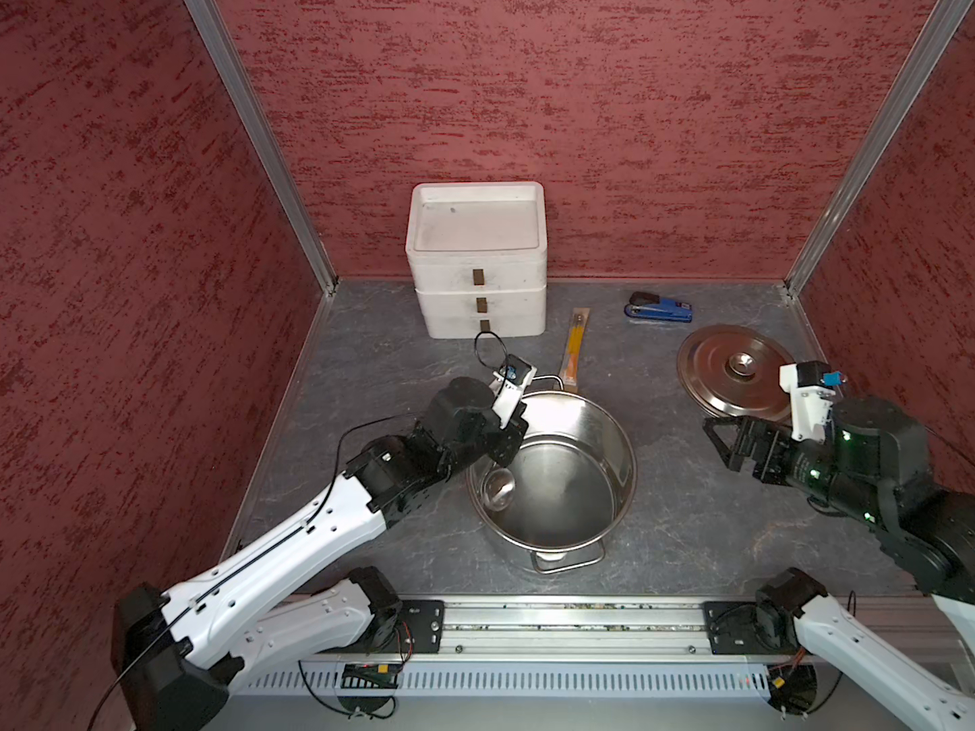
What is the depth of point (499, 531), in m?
0.680
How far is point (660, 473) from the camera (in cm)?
92.0
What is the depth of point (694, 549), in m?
0.834
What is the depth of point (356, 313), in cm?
117.0
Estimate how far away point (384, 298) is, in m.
1.202
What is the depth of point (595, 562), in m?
0.654
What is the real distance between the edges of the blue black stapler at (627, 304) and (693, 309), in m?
0.151
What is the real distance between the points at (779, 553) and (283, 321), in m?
1.072
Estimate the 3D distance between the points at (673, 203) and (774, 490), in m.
0.621
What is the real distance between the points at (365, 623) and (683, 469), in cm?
58.9
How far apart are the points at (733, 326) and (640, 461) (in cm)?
43.2
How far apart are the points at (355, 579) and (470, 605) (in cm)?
22.0
